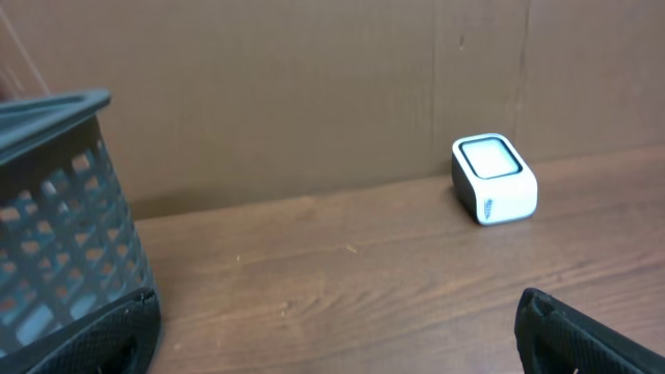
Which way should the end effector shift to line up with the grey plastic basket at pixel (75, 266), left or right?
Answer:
The grey plastic basket lies to the gripper's left.
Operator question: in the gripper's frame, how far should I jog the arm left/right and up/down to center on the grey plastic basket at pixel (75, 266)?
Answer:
The sideways and vertical offset from the gripper's axis to the grey plastic basket at pixel (75, 266) is 20.6 centimeters left and 10.1 centimeters down.
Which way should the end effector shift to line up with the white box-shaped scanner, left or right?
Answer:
The white box-shaped scanner lies to the gripper's right.
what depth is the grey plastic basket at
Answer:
The grey plastic basket sits 26.5 centimeters from the camera.
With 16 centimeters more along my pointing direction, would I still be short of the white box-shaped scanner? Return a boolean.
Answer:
True
